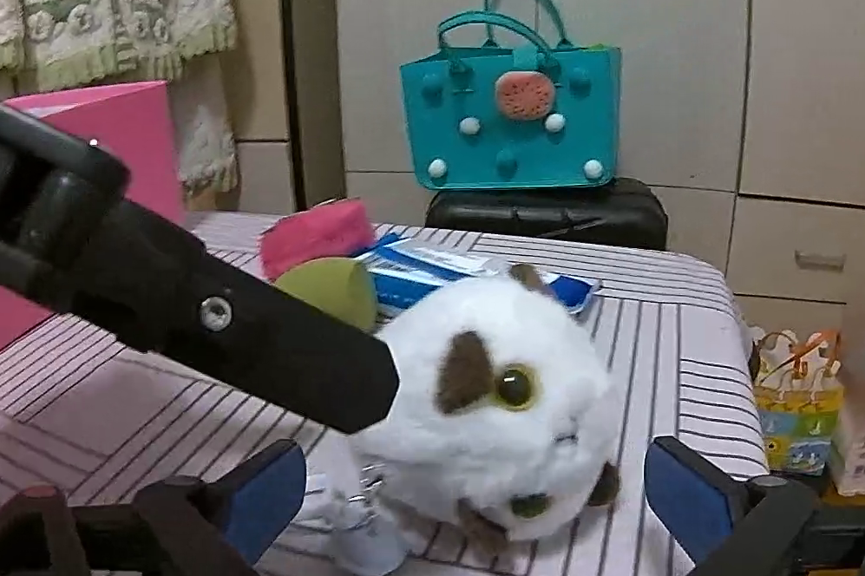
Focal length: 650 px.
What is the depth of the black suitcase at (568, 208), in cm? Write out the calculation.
Physical span ≈ 34.5 cm
Edges: (432, 197), (667, 216)
Span in pixels = √((667 − 432)² + (216 − 197)²) = 236 px
Distance = focal length × physical span ÷ span in pixels = 650 × 34.5 ÷ 236 = 95.0 cm
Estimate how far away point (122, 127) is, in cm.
35.0
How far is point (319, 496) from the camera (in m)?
0.199
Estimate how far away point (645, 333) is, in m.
0.302
